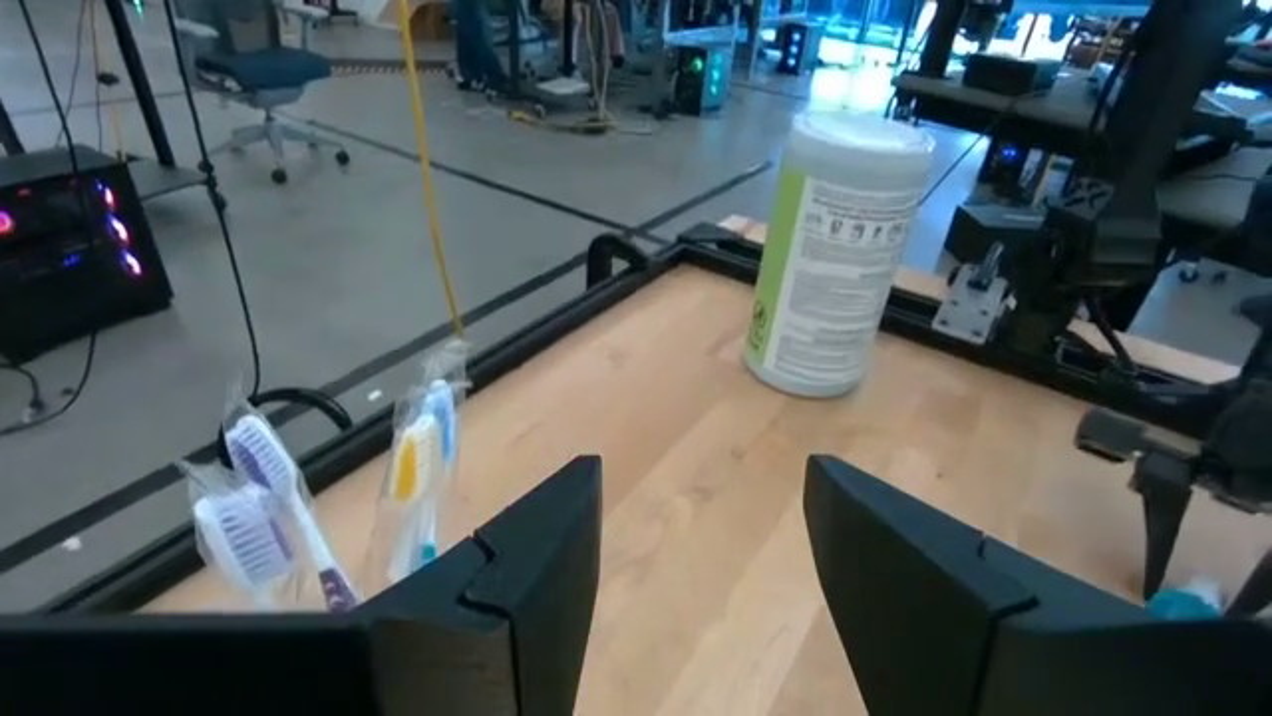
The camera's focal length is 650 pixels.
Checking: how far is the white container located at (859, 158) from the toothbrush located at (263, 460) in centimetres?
It's about 39.3 centimetres.
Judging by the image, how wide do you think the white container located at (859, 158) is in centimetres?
roughly 9.9 centimetres
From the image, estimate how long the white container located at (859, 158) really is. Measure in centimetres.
22.1 centimetres, roughly.
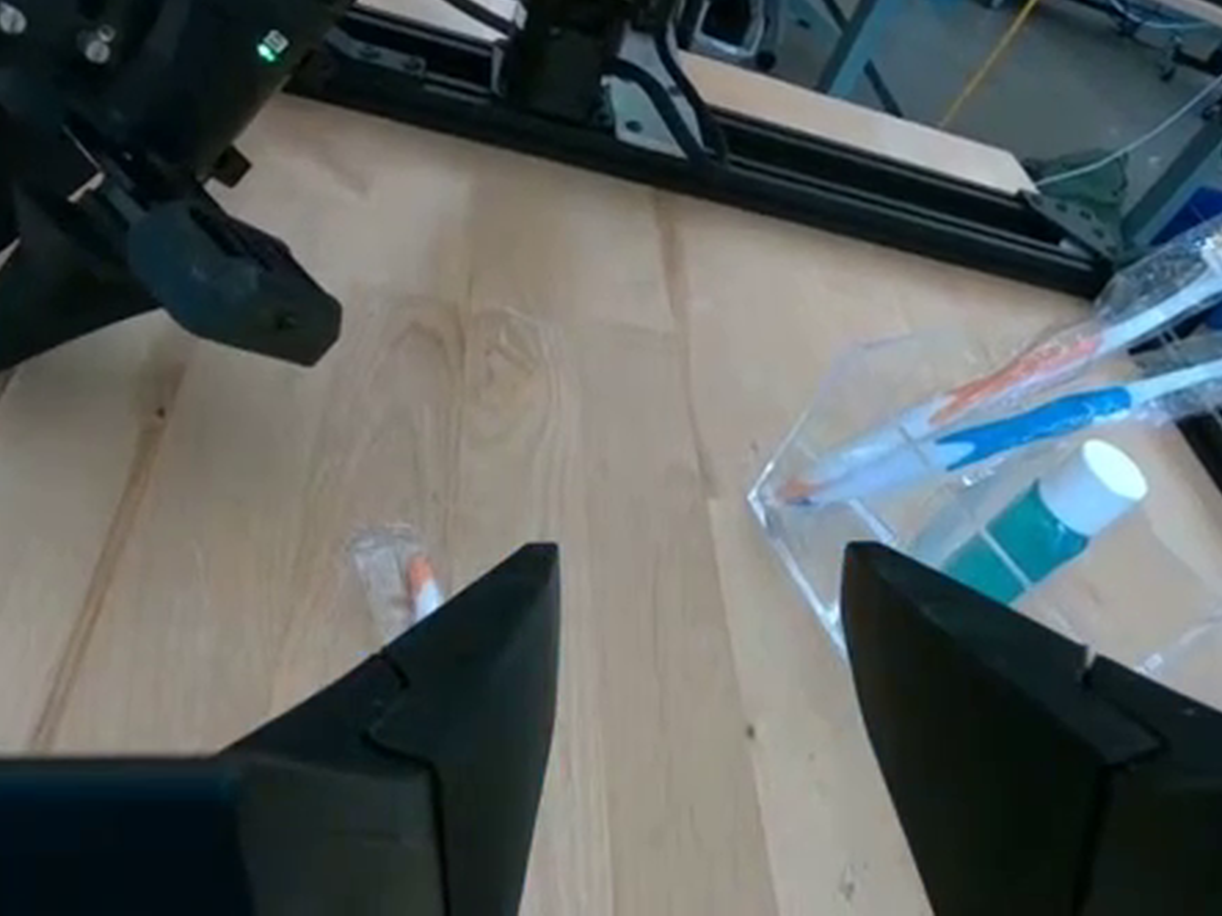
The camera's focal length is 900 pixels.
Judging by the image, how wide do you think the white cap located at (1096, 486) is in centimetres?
roughly 2.7 centimetres
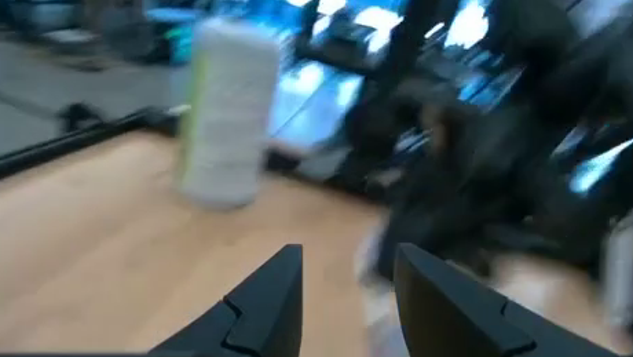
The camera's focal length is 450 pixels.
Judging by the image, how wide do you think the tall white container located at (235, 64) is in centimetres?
roughly 8.9 centimetres
